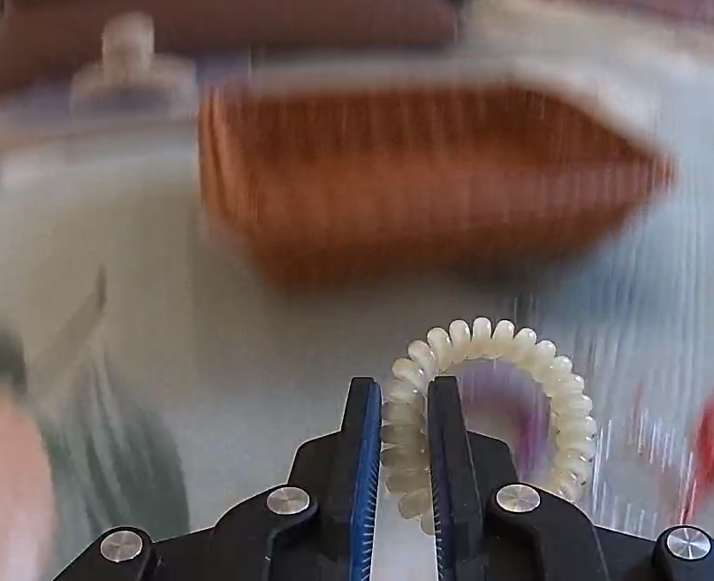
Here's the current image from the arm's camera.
Could you estimate how far the surface at column 325, row 565 is from the camera (cm)? Number only.
Answer: 6.9
Need depth of the surface at column 20, row 47 from the camera. I need it in cm. Number only.
Answer: 49.8
camera to the surface at column 621, row 73 distance pls
I need it in cm. Number only.
Answer: 67.7
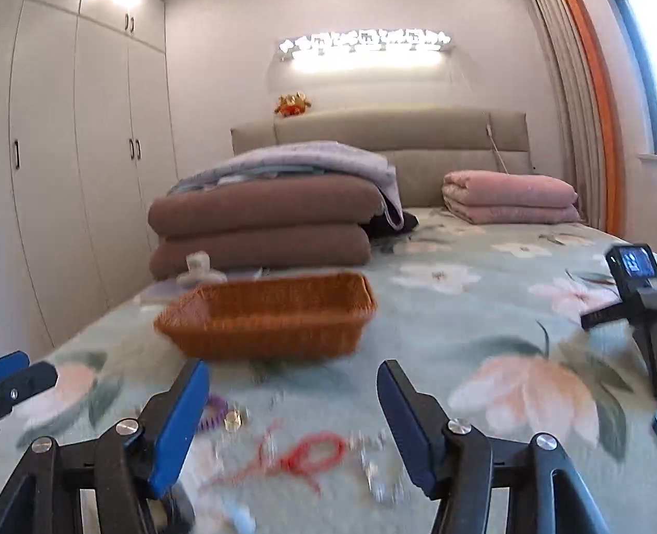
Could you estimate how far the surface at column 370, row 223 is from the camera (cm)? Number only.
Answer: 99.3
Need depth of the surface at column 446, row 231 from the camera. I need it in cm. Number only.
Answer: 112.2
camera to the surface at column 312, row 502 distance pls
I need it in cm. Number only.
Answer: 18.8
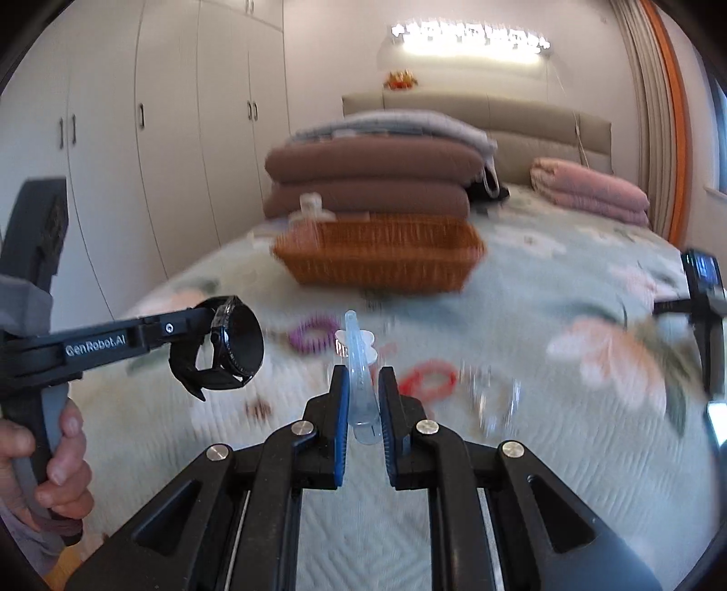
Could you estimate how far the surface at column 216, row 244 is from the camera (cm)? Number only.
Answer: 138.8
Need depth of the surface at column 382, row 319 from the camera. I need it in cm. Number only.
Answer: 31.5
camera to the surface at column 136, row 214 distance pls
I need it in cm. Number only.
Answer: 86.2
